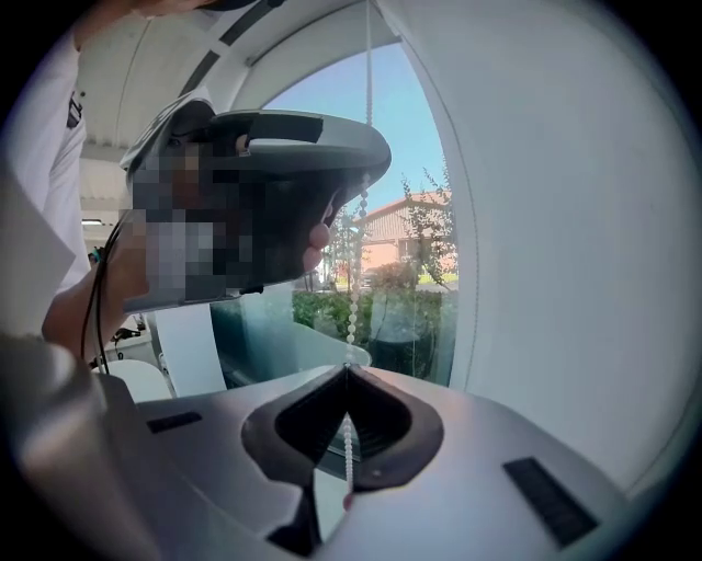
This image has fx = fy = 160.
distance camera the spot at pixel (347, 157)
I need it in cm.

Maybe 9.3 centimeters.

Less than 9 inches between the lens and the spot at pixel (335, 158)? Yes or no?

yes

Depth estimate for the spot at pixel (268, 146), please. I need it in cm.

Roughly 7.6 centimeters from the viewpoint.

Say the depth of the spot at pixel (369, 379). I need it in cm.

Approximately 6.7 centimeters.

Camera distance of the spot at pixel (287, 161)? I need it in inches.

The spot at pixel (287, 161) sits about 3.3 inches away.

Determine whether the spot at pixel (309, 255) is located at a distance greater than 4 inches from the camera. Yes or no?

yes

